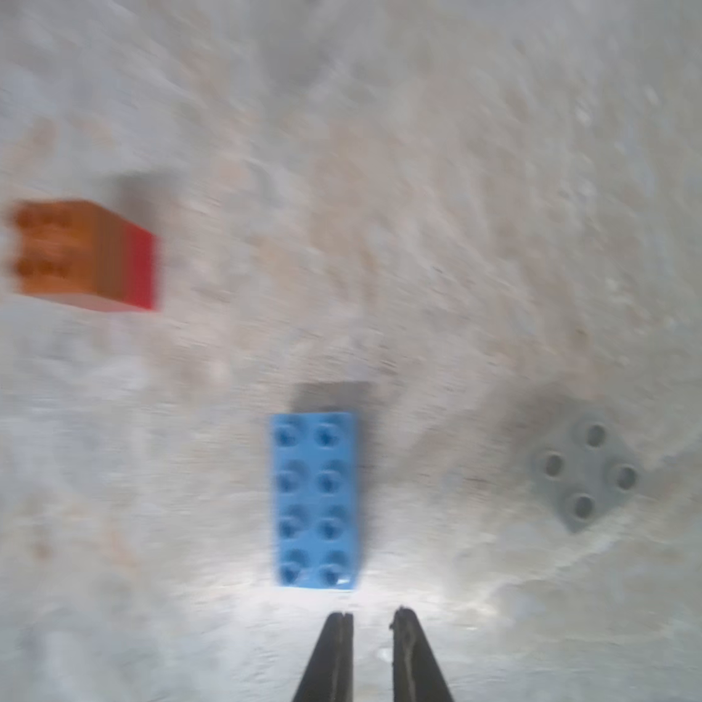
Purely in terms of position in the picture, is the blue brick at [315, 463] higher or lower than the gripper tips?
Higher.
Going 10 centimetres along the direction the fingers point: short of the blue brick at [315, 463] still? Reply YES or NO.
NO.
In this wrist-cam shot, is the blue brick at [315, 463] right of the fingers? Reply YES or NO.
NO.
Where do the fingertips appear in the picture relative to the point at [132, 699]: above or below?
Above.
